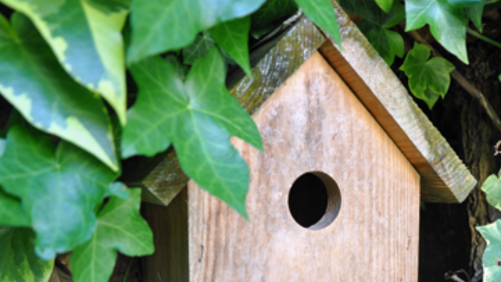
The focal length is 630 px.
Query: Width across the birdhouse roof, please. Give it in meters. Digits only.
Result: 0.164
Query: Tell me: the wooden birdhouse or the green leaf at (193, 124), which is nearer the camera?
Result: green leaf
Query: Longest visible extent of the green leaf at (193, 124)? Give it in meters. Digits only.
Result: 0.085
